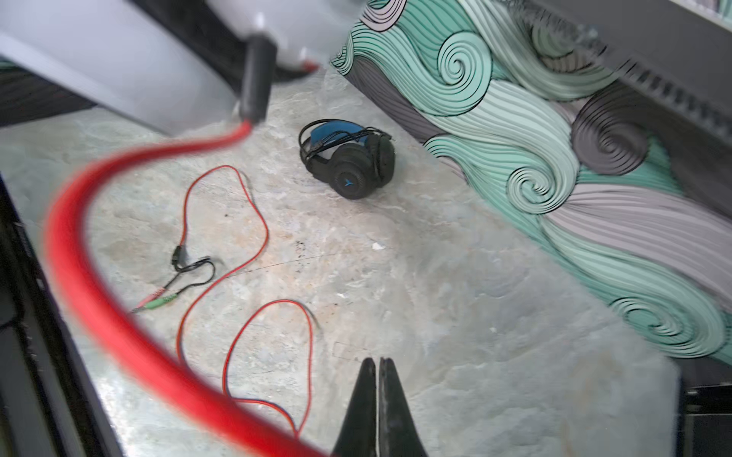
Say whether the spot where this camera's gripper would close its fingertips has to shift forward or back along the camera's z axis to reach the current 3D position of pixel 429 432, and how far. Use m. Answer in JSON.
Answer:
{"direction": "forward", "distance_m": 0.259}

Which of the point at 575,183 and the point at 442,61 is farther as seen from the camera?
the point at 442,61

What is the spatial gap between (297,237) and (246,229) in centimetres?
8.7

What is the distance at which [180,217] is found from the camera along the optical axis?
431 millimetres

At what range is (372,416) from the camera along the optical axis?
0.068 m

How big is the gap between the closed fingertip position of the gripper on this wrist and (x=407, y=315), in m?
0.356

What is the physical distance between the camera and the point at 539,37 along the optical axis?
1.486 feet

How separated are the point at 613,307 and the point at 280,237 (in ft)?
2.298

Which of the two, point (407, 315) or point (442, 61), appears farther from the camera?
point (442, 61)

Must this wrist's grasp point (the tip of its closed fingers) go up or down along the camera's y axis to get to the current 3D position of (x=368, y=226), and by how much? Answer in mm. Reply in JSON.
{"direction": "up", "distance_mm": 47}

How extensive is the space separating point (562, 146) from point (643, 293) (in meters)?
0.317

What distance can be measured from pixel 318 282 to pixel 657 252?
0.607 m

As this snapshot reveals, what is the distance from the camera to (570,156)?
0.499 metres

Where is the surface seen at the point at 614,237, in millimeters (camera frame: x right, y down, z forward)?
(465, 22, 504)

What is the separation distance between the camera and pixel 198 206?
0.448 m

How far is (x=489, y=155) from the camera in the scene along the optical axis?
60.8 centimetres

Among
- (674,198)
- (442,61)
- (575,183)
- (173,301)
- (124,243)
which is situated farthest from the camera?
(442,61)

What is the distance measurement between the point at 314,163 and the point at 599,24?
435mm

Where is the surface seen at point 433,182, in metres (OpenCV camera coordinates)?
(0.139, -0.096, 0.628)

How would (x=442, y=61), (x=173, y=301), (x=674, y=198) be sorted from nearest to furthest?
(x=173, y=301) → (x=674, y=198) → (x=442, y=61)

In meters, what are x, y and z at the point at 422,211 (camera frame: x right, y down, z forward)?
(0.101, -0.027, 0.568)

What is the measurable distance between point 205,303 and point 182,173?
25.0cm

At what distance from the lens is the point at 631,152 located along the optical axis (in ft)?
1.425

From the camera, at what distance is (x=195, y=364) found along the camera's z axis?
0.332 meters

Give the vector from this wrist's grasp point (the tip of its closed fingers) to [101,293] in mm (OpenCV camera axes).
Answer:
(-60, -36, -37)

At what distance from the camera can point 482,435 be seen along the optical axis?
1.203 ft

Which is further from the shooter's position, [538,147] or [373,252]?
[538,147]
